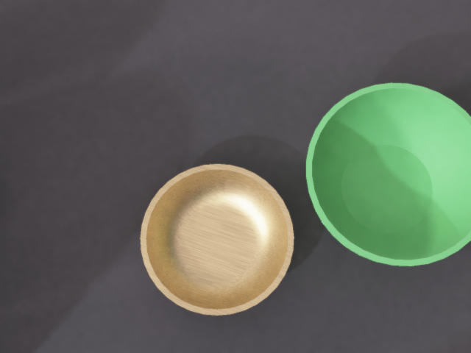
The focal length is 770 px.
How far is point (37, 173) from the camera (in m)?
0.430
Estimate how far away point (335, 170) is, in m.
0.423
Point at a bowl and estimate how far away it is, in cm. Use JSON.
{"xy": [217, 239], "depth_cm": 41.7}
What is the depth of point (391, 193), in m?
0.425
